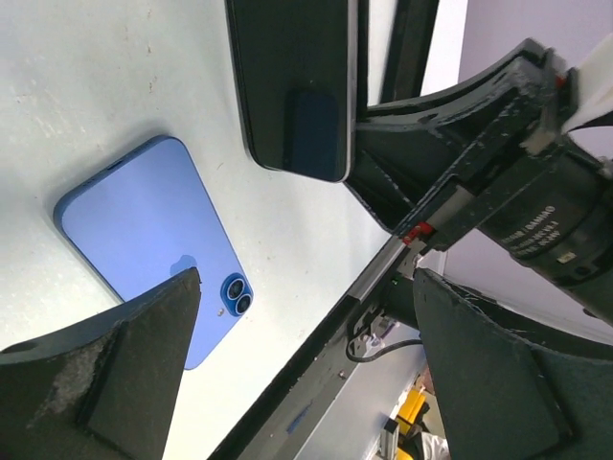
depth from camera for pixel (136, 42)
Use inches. 6.5 inches
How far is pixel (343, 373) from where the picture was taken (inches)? 19.6 inches
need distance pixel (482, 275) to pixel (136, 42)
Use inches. 31.4 inches
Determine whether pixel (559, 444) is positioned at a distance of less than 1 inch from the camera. No
